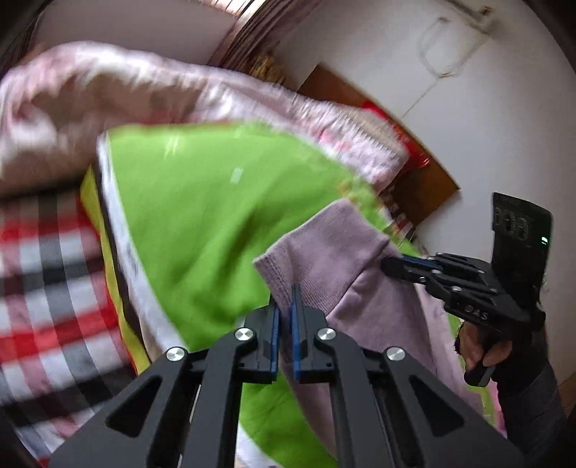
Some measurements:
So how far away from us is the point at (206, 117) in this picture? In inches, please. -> around 16.9in
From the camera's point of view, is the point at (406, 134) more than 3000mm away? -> no
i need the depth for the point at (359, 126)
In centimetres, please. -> around 111.4cm
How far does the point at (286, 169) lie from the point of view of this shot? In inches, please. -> around 10.7in
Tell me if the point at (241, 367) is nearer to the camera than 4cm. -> no
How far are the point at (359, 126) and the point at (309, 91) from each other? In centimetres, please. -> around 78.6cm
